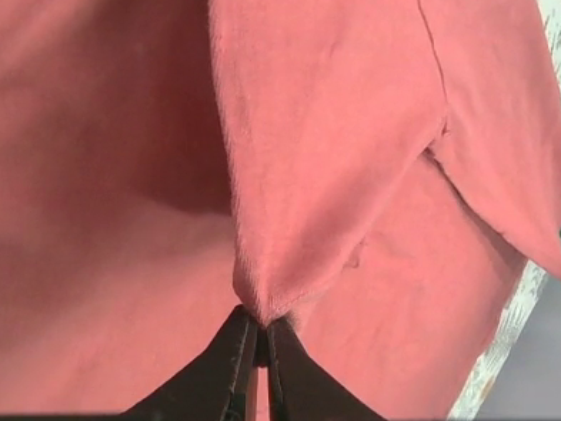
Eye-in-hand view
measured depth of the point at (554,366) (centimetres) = 78.0
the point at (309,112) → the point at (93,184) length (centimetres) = 8.9
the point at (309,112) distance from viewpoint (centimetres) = 21.8
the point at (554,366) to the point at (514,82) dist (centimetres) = 56.9
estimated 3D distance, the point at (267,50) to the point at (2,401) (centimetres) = 14.4
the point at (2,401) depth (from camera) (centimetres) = 16.9
